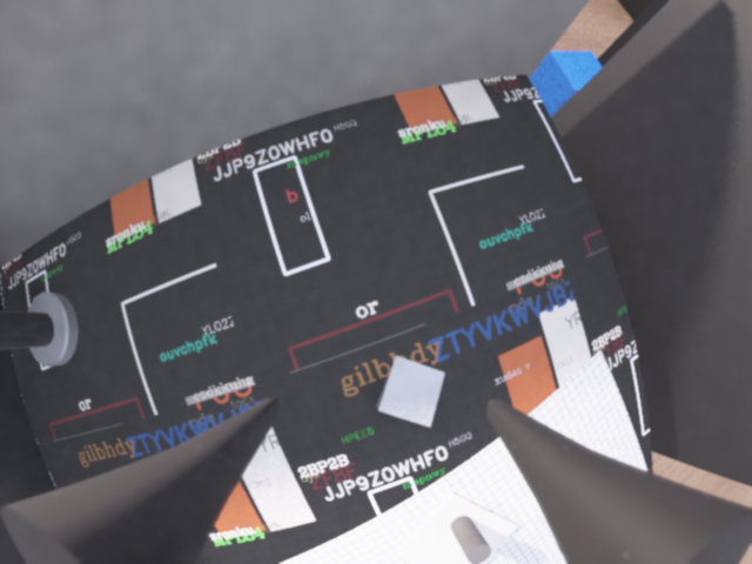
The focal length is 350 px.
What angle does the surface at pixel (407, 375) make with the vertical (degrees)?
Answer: 70 deg
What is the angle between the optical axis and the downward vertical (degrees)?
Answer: 8 deg
